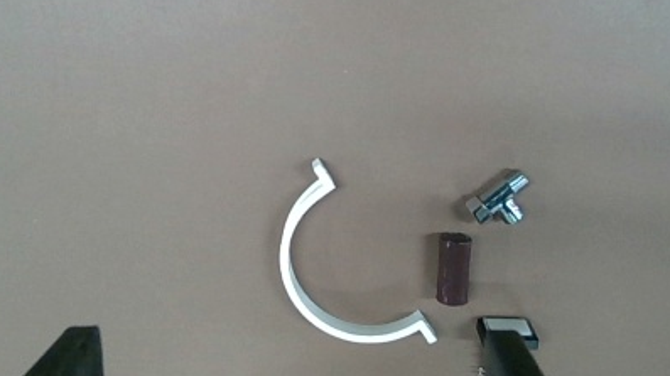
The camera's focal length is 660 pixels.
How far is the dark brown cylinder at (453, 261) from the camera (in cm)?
59.5
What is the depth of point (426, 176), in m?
0.60
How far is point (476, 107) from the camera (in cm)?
59.3
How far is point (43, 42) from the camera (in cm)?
57.9
